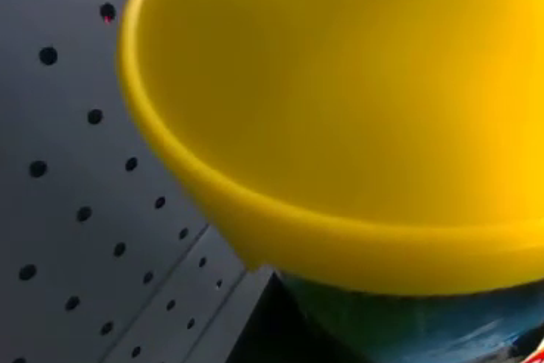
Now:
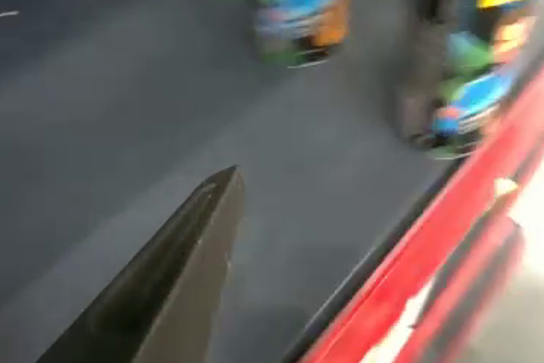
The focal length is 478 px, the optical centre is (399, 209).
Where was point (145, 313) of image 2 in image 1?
on the gripper
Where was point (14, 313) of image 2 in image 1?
out of view
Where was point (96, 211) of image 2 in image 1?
out of view
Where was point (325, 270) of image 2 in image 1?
out of view
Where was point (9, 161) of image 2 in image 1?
out of view
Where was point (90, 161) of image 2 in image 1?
out of view
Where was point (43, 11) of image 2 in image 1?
out of view
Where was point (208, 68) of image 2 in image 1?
out of view
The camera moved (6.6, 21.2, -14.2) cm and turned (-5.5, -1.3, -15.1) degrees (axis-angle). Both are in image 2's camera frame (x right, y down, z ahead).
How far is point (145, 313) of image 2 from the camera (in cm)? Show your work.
Same point in image 1: it moves with the camera, so can't triangulate
Depth ~ 8.0 cm
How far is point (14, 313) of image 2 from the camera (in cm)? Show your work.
Same point in image 1: out of view, so can't triangulate
Depth ~ 24.9 cm
